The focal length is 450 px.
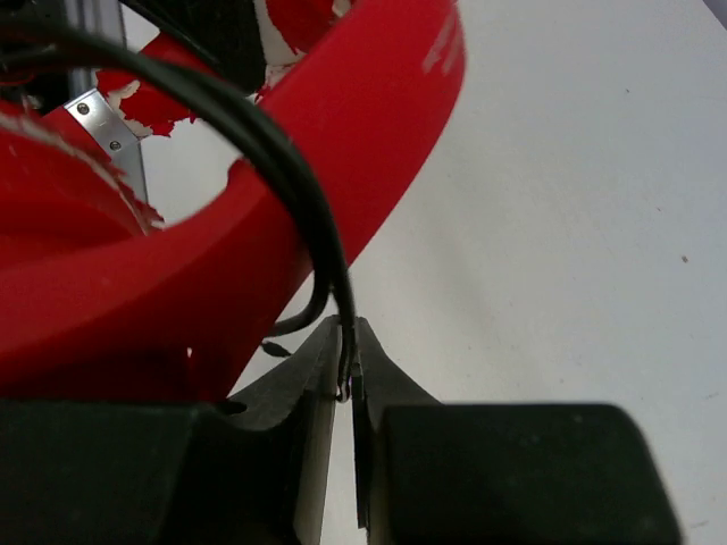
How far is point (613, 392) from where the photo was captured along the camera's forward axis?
37.5cm

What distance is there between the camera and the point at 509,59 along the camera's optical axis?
520 millimetres

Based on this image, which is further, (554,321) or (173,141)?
(173,141)

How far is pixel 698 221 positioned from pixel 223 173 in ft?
1.577

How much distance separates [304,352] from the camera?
0.110 meters

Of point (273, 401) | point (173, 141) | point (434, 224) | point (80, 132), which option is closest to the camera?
point (273, 401)

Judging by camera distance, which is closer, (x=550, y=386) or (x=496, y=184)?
(x=550, y=386)

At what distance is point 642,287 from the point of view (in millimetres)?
412

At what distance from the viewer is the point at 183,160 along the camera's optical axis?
45.6cm

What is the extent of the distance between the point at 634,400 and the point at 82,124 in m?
0.424

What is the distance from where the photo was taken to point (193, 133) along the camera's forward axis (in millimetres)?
470

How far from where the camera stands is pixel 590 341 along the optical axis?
0.392 metres

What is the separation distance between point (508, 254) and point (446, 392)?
14.5 centimetres

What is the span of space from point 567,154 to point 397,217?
0.657 ft

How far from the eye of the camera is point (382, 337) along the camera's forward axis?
0.388m

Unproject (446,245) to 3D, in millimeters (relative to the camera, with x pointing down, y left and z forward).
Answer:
(-32, -79, 425)

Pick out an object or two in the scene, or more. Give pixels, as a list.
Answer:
- red headband (341, 148)
- thin black cable (307, 187)

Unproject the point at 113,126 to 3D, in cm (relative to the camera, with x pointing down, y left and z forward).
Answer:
(-5.7, 9.3, 16.3)
